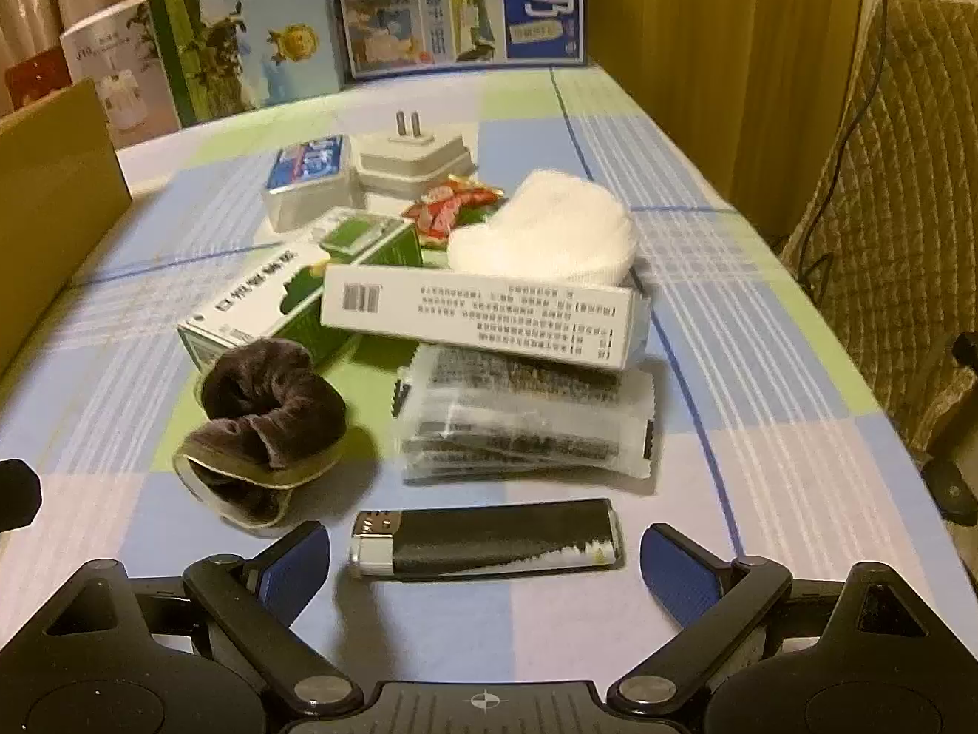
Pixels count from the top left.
Query: For a robot that picked up the white box located at x=479, y=315, which way would it carry it to reach the brown scrunchie, left or right in the frame?
Result: left
Query: Taking the brown scrunchie as the fixed target, in which direction, right or left, must the black lighter travel within the frame?
Result: left
Query: On the screen, to get to the white box located at x=479, y=315, which vertical direction does the black lighter need to take?
Result: up
Query: In terms of width, is the black lighter larger than 4 centimetres? (Y/N)
Result: N
Query: For reaching the brown scrunchie, does the white box located at x=479, y=315 go up or down in the picture?
Result: down
